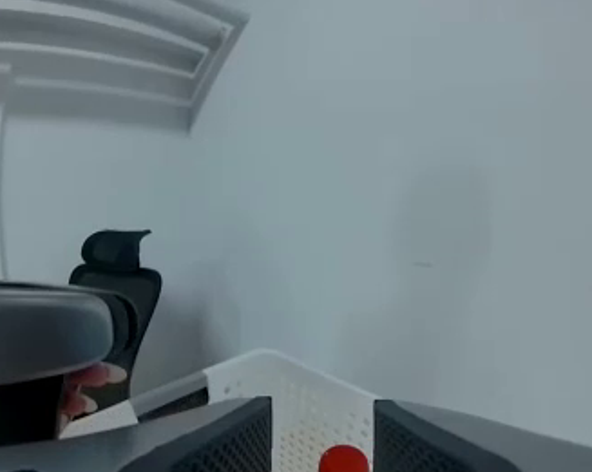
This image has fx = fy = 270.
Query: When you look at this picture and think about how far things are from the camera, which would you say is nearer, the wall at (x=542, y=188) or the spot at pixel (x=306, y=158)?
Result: The wall at (x=542, y=188)
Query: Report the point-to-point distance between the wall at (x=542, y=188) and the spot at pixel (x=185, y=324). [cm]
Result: 168.0cm
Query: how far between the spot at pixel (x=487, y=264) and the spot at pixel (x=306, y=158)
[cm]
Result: 59.1cm
